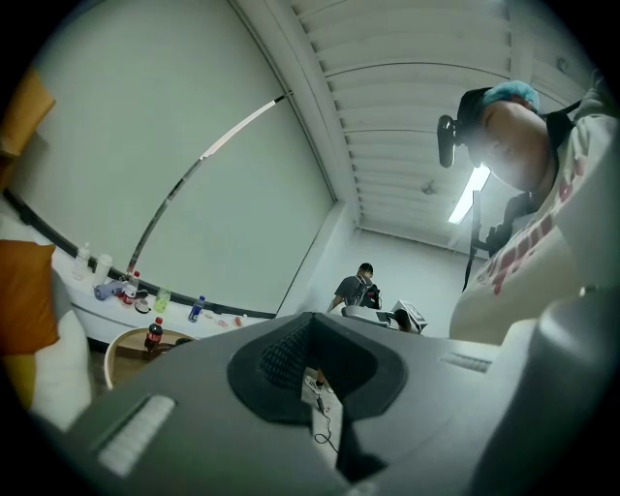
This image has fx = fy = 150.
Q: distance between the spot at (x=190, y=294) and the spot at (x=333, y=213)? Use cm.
about 226 cm
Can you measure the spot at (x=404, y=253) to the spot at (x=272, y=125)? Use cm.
about 321 cm
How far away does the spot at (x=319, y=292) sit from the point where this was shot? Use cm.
about 246 cm
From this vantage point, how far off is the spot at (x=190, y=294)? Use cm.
about 92 cm
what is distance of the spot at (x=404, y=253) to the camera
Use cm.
about 284 cm
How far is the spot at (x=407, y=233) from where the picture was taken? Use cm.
about 284 cm
